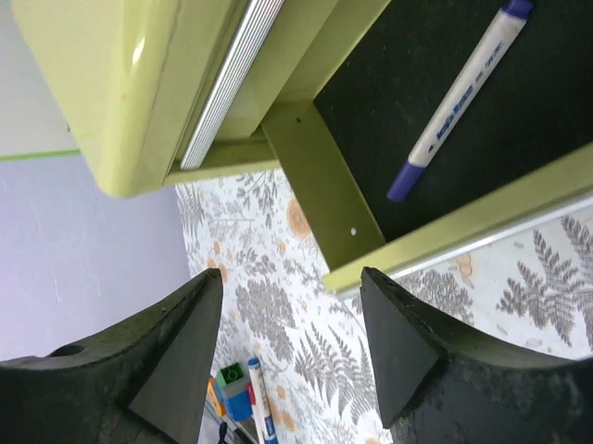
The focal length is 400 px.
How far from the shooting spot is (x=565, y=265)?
0.660 feet

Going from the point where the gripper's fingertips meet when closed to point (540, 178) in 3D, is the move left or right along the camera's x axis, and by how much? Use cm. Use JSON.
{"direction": "right", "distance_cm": 8.7}

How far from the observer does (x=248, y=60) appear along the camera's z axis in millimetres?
170

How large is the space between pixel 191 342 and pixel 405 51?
7.93 inches

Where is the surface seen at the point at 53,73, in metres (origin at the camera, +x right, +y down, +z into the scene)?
(-0.135, -0.082, 0.219)

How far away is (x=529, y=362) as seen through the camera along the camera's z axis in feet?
0.199

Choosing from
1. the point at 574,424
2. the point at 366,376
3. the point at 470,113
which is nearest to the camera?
the point at 574,424

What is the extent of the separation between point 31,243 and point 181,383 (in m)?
0.698

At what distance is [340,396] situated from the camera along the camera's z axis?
39.6 cm

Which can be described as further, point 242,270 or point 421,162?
point 242,270

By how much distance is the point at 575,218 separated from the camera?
193 millimetres

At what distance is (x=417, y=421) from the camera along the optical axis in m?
0.083

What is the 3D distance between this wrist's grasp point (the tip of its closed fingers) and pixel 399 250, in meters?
0.073

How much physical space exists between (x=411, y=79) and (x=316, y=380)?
32.5 cm

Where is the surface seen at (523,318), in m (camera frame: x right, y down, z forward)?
(0.128, 0.055, 0.225)

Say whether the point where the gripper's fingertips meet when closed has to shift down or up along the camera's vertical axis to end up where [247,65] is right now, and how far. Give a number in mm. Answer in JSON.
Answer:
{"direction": "up", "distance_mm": 87}

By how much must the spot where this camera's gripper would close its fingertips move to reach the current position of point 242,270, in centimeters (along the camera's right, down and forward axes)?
(-7.0, 4.5, 38.4)

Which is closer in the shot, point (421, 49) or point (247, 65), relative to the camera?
point (247, 65)

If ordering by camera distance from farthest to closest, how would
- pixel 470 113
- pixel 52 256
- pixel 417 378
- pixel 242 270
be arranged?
pixel 52 256
pixel 242 270
pixel 470 113
pixel 417 378

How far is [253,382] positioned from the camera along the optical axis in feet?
1.778

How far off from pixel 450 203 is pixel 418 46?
9.0 centimetres

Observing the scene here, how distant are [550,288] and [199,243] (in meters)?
0.533

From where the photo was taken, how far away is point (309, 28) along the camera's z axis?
193 mm

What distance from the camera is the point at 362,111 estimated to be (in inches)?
10.53

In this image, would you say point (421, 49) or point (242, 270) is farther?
point (242, 270)

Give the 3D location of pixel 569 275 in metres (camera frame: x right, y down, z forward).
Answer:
(0.137, 0.027, 0.201)

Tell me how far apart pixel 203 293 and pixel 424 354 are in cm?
6.7
